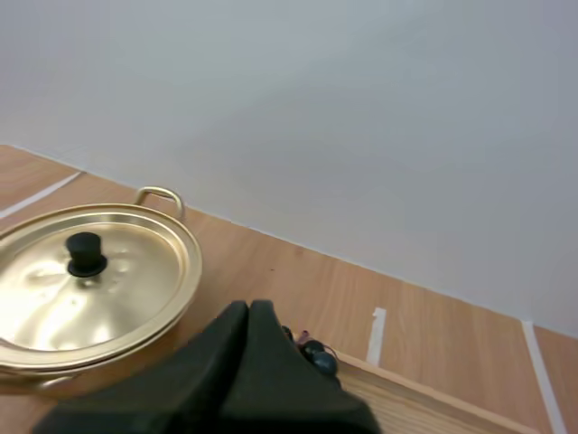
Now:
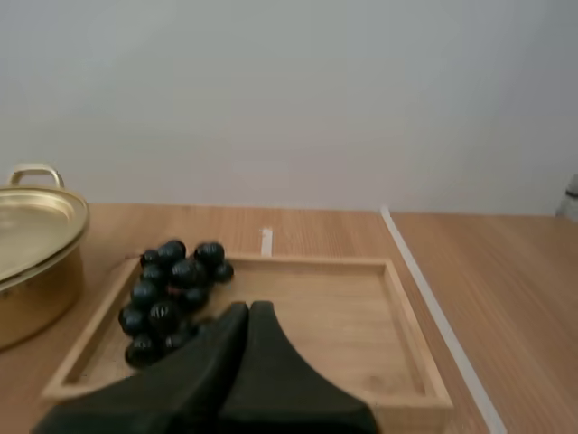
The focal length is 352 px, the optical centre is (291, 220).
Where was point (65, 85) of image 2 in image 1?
[213, 100]
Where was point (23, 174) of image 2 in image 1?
[149, 192]
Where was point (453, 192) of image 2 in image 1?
out of view
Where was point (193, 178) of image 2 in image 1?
[314, 221]
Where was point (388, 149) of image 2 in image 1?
[563, 258]
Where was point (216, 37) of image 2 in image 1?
[390, 85]
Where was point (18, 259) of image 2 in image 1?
[129, 319]
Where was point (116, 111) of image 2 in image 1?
[254, 136]
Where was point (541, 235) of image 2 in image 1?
out of view
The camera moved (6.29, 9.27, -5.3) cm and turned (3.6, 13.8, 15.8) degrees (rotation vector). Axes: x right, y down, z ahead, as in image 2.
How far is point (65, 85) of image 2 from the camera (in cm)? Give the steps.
Same point in image 1: (213, 100)
Lens distortion: small
Corrected for the turn = (213, 100) rotated by (-3.6, -13.8, -15.8) degrees = (90, 153)
Disparity in y = 153 - 85 = 68 px
Pixels from centre = 153 - 220 = -67 px
Depth = (focal length × move down - pixels from centre × move ahead) / disparity = (352 × 9.27 - (-67) × (-5.3)) / 68 = (3263.04 - 355.1) / 68 = 2907.94 / 68 = 42.8 cm
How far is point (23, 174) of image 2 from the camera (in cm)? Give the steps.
Same point in image 1: (149, 192)
Lens distortion: small
Corrected for the turn = (149, 192) rotated by (-3.6, -13.8, -15.8) degrees = (39, 270)
Disparity in y = 270 - 174 = 96 px
Pixels from centre = 270 - 220 = 50 px
Depth = (focal length × move down - pixels from centre × move ahead) / disparity = (352 × 9.27 - 50 × (-5.3)) / 96 = (3263.04 - (-265)) / 96 = 3528.04 / 96 = 36.8 cm
